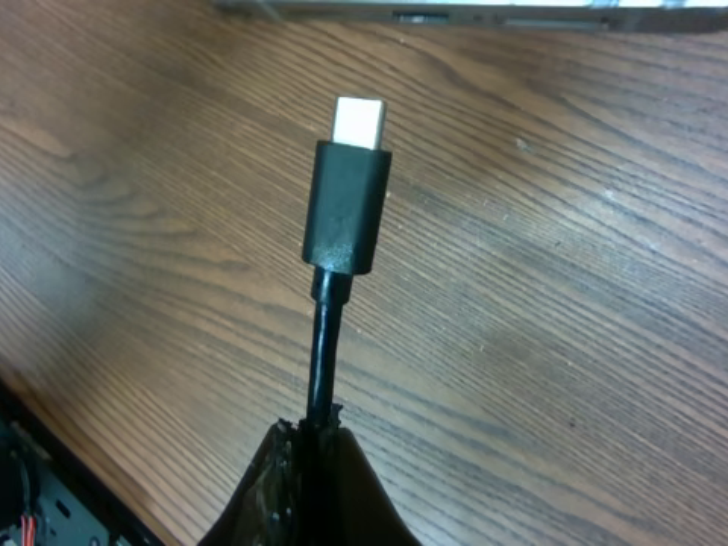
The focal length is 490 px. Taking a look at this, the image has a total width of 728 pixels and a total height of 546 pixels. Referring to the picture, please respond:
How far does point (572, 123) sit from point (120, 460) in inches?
14.43

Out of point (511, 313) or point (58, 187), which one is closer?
point (511, 313)

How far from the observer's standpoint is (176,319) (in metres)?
0.332

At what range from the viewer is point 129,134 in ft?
1.141

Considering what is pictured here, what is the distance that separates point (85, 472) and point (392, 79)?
35.3 centimetres

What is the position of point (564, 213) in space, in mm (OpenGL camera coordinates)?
(100, 30, -256)

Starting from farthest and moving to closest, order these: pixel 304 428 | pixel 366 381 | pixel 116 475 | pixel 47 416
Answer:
pixel 47 416, pixel 116 475, pixel 366 381, pixel 304 428

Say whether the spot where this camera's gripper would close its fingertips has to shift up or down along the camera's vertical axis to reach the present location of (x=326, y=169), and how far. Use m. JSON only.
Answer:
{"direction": "up", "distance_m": 0.052}

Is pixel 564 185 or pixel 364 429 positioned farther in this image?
pixel 364 429

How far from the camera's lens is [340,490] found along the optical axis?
6.7cm

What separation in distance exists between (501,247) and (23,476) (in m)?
0.360

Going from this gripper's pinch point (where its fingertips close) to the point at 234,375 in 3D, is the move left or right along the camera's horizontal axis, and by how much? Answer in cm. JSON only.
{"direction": "left", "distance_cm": 7.7}

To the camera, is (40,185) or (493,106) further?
(40,185)

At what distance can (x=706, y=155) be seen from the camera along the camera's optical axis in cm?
23.8

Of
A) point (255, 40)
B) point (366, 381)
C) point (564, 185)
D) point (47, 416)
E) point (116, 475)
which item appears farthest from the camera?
point (47, 416)

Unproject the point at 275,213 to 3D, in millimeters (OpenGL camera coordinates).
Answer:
(-57, 38, -308)

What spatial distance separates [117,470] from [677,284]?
37.3 centimetres

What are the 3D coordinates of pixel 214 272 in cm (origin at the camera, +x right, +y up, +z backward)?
(-10.0, 0.1, -32.2)

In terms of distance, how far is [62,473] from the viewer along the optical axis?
1.120 ft

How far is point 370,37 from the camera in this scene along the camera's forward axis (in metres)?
0.289

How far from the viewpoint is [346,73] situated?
0.294 m

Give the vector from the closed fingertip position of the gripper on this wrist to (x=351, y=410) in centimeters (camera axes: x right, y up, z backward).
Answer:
(0.0, -4.7, -19.7)

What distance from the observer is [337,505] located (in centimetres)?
6.5

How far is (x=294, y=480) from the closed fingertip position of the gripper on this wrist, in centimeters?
2.4

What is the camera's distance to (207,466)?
32.2 cm

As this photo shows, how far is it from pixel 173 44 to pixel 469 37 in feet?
0.671

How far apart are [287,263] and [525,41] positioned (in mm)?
180
